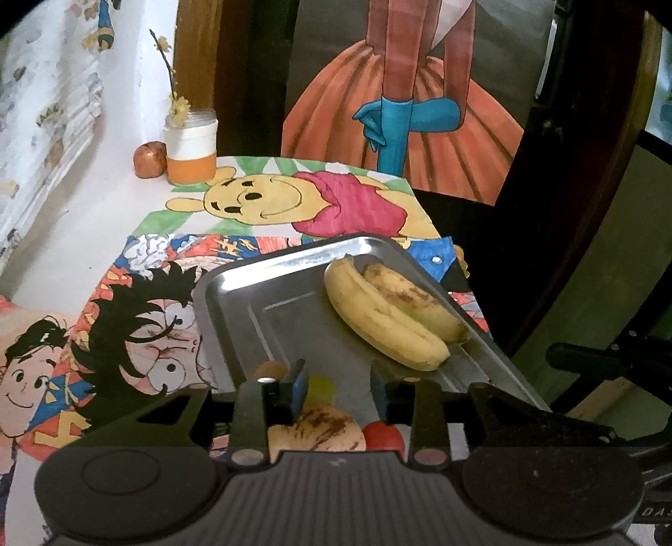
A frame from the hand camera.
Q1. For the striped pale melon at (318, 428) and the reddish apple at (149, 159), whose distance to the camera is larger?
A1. The reddish apple.

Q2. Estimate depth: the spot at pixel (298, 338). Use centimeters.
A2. 23.5 centimeters from the camera.

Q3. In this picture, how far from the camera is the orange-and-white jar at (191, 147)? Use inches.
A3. The camera is 14.4 inches from the orange-and-white jar at (191, 147).

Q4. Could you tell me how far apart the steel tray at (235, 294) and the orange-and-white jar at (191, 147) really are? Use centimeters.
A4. About 25.7 centimeters apart.

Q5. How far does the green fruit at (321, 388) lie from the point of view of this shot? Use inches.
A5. I'd say 7.7 inches.

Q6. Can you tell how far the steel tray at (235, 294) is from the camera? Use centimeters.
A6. Roughly 25.9 centimeters from the viewpoint.

